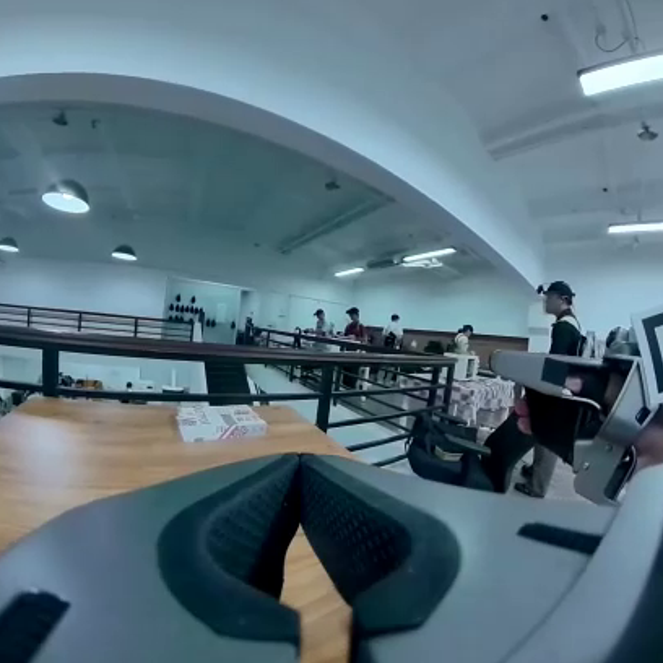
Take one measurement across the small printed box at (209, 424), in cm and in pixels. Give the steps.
Real span ≈ 27.3 cm
Edge pixels: (177, 424), (265, 424)
Apparent span = 265 - 177 = 88 px
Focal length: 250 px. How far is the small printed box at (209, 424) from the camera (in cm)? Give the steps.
Distance from the camera = focal length × real span / apparent span = 250 × 27.3 / 88 = 77.6 cm
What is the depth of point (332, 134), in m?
1.576
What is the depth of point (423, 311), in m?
7.014
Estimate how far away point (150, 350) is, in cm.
92.5
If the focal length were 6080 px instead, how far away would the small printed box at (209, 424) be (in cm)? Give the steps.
Distance from the camera = focal length × real span / apparent span = 6080 × 27.3 / 88 = 1886.2 cm
